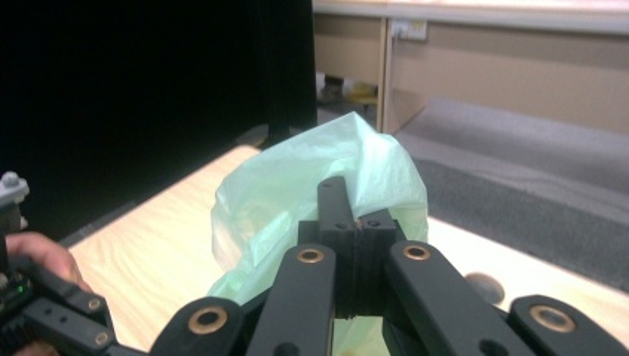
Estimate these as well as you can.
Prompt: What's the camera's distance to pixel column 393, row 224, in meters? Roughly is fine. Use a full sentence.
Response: Along the camera's viewing axis, pixel column 393, row 224 is 0.08 m out.

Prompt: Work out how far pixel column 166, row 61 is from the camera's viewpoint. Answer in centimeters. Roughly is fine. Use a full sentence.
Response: The camera is separated from pixel column 166, row 61 by 116 cm.

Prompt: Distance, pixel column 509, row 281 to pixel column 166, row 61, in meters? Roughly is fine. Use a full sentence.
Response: A string stretched from pixel column 509, row 281 to pixel column 166, row 61 would measure 1.22 m.

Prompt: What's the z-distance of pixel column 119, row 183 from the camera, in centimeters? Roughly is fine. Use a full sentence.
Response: The camera is separated from pixel column 119, row 183 by 117 cm.

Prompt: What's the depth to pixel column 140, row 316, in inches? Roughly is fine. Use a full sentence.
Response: The distance between the lens and pixel column 140, row 316 is 16 in.

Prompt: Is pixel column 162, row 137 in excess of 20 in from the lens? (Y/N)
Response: Y

